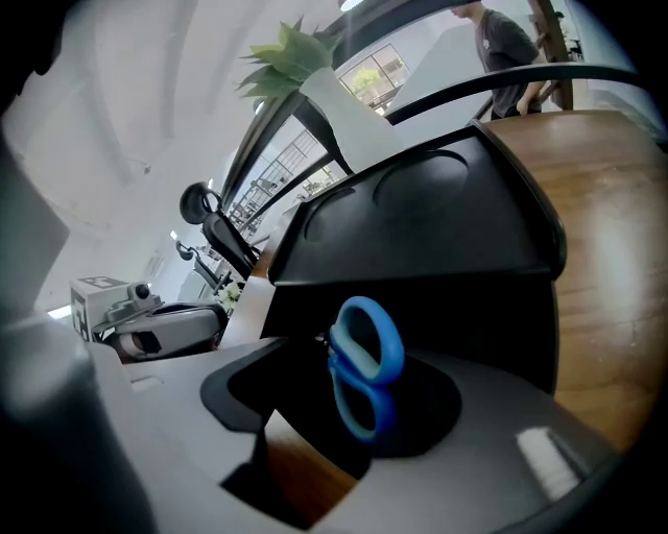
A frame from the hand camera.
Seen from the camera, which is farther off, the black container @ (418, 241) or point (367, 176)? Return JSON. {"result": "point (367, 176)"}
depth of point (397, 185)
[m] Return JSON. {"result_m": 0.13}
Distance of point (254, 127) from the lens (m)? Return JSON. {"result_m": 0.37}
